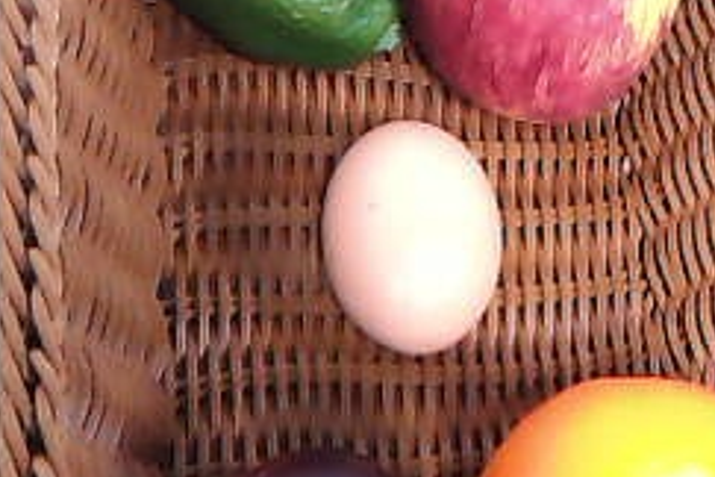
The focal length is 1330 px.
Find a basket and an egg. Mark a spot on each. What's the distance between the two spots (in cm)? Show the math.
Basket: at (172, 340), depth: about 32.7 cm
Egg: at (413, 222), depth: about 31.1 cm
Gap across the image: about 6.7 cm
Depth gap = 32.7 - 31.1 = 1.6 cm
Distance = sqrt(gap across the image^2 + depth gap^2) = sqrt(6.7^2 + 1.6^2) = 6.9 cm
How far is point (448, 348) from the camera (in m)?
0.346
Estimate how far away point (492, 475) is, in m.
0.293
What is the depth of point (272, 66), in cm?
36.2
